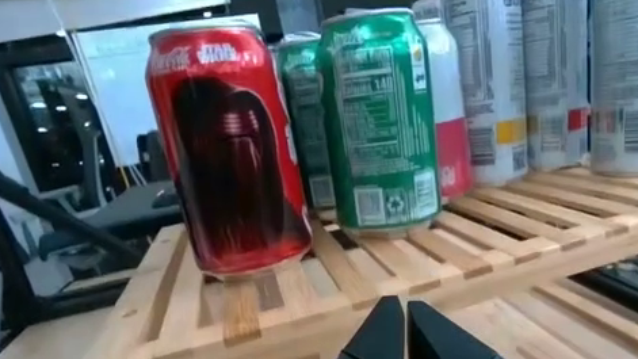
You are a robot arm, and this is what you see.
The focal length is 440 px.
Q1. How much length does the red can at (211, 76) have in centimeters?
A1. 11.5 cm

Q2. Determine the physical width of the red can at (211, 76). I need it in centimeters.
A2. 6.1 cm

Q3. Ranking the green can at (378, 103) and the red can at (211, 76) by distance from the camera, which comes out farther?
A3. The green can

